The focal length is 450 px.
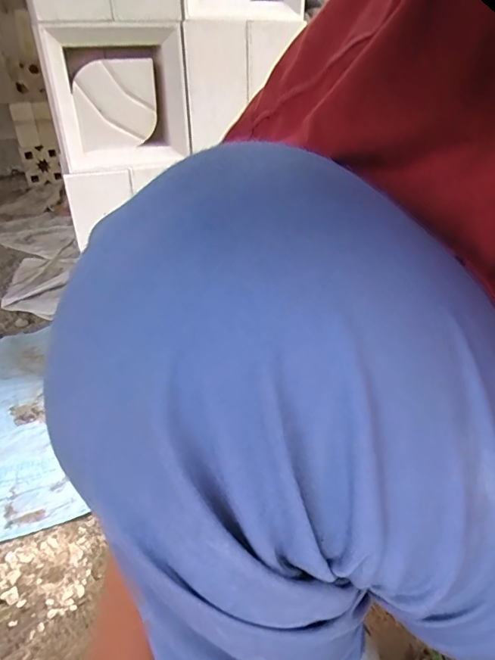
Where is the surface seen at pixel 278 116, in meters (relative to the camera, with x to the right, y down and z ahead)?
(0.014, -0.093, 0.197)

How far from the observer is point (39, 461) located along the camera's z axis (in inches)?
29.24

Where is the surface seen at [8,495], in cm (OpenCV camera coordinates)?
(-37.0, 25.6, 69.4)

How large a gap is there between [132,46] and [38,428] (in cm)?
66.7

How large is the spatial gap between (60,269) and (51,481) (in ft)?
2.858

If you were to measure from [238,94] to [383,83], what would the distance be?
70.3 cm

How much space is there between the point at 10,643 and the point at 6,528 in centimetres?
16.3

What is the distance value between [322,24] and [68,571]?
26.10 inches

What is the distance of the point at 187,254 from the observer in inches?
6.00

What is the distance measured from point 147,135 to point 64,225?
1214mm

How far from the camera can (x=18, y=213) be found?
78.83 inches

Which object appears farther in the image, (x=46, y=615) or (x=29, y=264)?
(x=29, y=264)

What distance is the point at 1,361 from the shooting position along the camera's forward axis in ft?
3.208

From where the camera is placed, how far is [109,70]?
2.358 ft

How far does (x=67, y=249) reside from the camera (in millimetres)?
1563

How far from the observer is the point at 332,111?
165 mm

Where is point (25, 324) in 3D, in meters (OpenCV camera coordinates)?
(-0.553, -0.014, 1.116)

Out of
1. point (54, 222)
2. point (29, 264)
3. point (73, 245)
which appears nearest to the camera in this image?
point (29, 264)

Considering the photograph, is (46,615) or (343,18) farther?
(46,615)

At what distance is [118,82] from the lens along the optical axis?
0.729m

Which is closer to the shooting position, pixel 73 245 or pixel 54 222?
pixel 73 245

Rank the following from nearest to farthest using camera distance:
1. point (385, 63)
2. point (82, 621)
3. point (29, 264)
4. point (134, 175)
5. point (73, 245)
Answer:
point (385, 63)
point (82, 621)
point (134, 175)
point (29, 264)
point (73, 245)

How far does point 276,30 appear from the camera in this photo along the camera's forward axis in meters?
0.762
